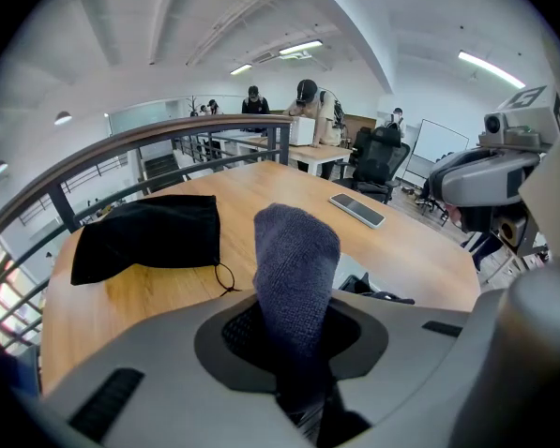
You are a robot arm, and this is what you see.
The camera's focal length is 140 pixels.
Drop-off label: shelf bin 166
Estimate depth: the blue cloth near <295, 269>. Close to 7.5 cm.
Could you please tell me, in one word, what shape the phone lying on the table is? Rectangular
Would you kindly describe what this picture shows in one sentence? A robot's gripper holds a dark blue cloth over a wooden table with a black bag and a phone on it, in a bright office-like room with people in the background.
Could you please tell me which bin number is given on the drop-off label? Shelf bin 166
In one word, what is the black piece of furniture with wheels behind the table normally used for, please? Sitting
